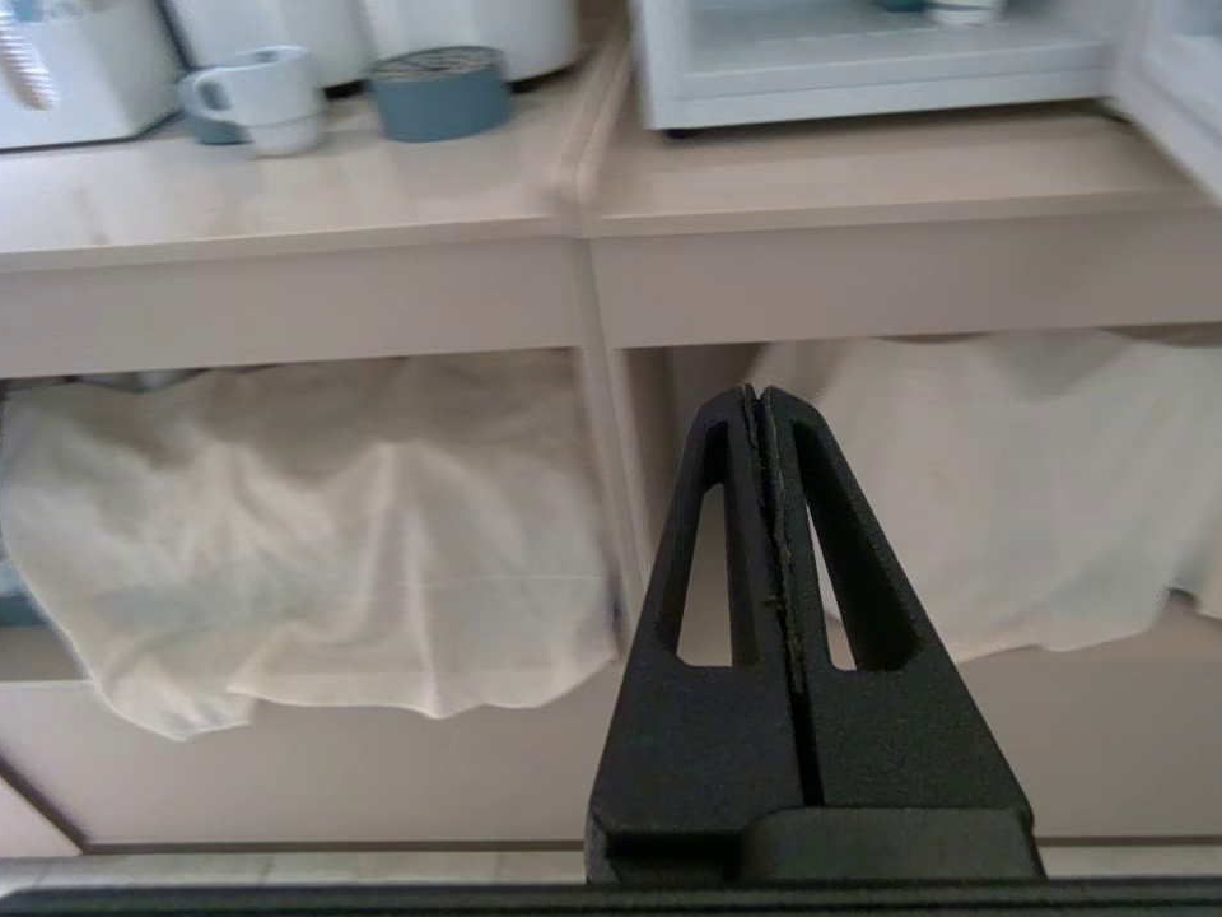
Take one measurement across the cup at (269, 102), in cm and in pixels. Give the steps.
Actual size ≈ 9.0 cm
Edges: (212, 120), (317, 88)
Apparent size = sqrt((317 - 212)^2 + (120 - 88)^2) = 110 px
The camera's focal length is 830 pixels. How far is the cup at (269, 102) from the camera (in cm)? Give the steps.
Depth = focal length * actual size / apparent size = 830 * 9.0 / 110 = 67.9 cm
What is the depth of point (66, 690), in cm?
89.9
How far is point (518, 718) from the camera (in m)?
0.90
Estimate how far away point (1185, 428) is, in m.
0.74
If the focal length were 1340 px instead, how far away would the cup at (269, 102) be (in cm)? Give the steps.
Depth = focal length * actual size / apparent size = 1340 * 9.0 / 110 = 109.6 cm
